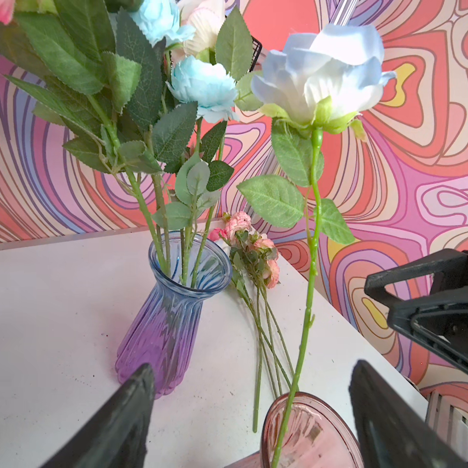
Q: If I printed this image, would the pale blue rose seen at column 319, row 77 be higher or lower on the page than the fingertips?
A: higher
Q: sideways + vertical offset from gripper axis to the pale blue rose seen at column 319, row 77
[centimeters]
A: right 4.5 cm; up 9.4 cm
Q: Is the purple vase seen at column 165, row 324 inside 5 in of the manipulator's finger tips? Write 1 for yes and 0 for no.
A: 0
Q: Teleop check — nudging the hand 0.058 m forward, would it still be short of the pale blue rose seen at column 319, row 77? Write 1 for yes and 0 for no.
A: 1
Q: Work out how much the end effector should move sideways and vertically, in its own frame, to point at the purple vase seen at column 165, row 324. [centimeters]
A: left 10.4 cm; down 15.7 cm
